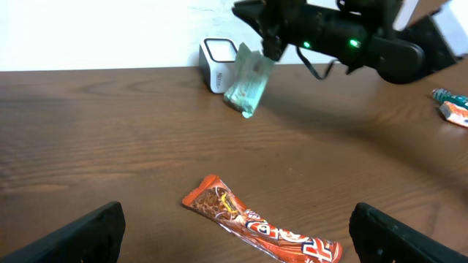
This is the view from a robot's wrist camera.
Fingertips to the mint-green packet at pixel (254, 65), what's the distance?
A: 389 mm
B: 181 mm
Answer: A: 389 mm
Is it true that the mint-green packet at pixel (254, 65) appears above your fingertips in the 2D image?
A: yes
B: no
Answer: A: yes
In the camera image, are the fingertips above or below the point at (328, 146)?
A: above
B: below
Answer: B: below
